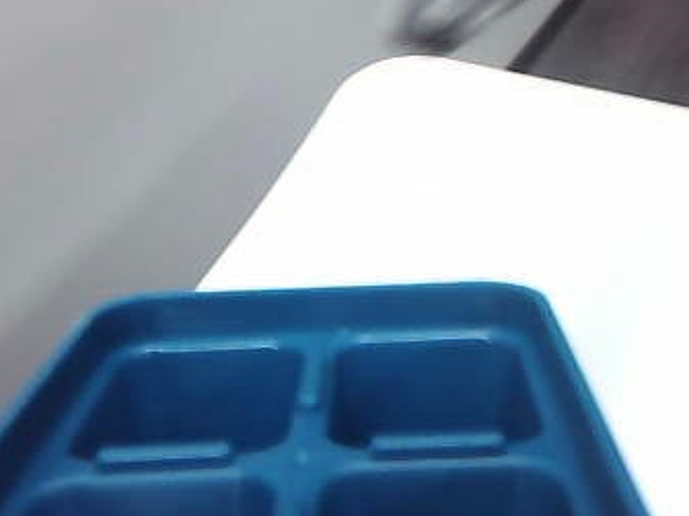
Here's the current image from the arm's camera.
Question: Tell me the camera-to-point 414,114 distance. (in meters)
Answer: around 0.594m

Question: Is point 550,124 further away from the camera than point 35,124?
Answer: no

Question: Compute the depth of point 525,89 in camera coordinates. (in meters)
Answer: around 0.596m

